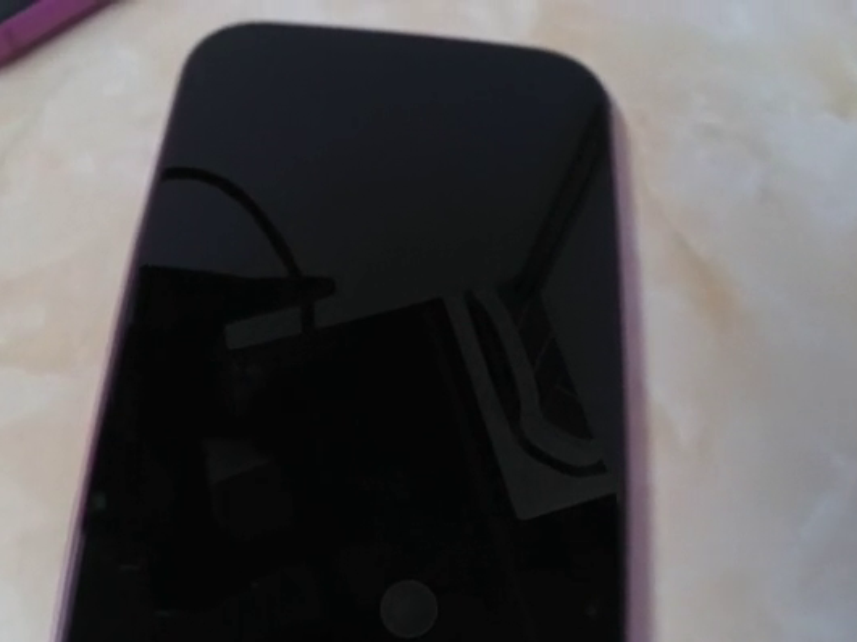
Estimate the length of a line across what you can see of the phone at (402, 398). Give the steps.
Physical span: about 7.7 cm
Edge pixels: (102, 398), (641, 398)
Apparent span = 641 - 102 = 539 px
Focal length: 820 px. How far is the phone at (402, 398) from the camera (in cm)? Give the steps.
Depth = focal length * physical span / apparent span = 820 * 7.7 / 539 = 11.7 cm
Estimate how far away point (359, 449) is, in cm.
10.9
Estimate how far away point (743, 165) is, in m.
0.132
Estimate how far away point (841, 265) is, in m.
0.125
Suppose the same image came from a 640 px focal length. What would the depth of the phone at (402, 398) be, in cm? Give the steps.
Depth = focal length * physical span / apparent span = 640 * 7.7 / 539 = 9.1 cm
